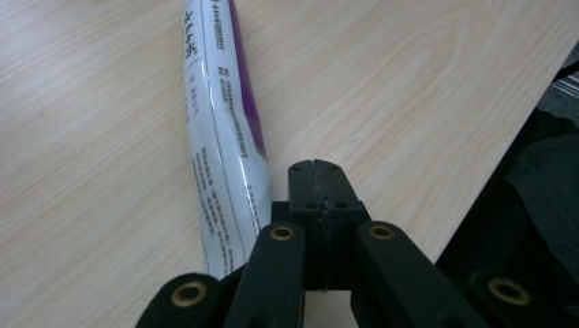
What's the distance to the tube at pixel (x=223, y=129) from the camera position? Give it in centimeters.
9.9

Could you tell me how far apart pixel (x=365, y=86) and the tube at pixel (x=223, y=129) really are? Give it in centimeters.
9.2

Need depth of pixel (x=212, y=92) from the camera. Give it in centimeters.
11.8

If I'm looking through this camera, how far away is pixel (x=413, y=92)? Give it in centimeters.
15.8

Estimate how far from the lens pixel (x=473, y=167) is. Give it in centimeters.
13.7

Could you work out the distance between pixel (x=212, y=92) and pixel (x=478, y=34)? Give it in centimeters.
16.6

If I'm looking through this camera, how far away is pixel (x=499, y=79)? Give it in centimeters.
16.2

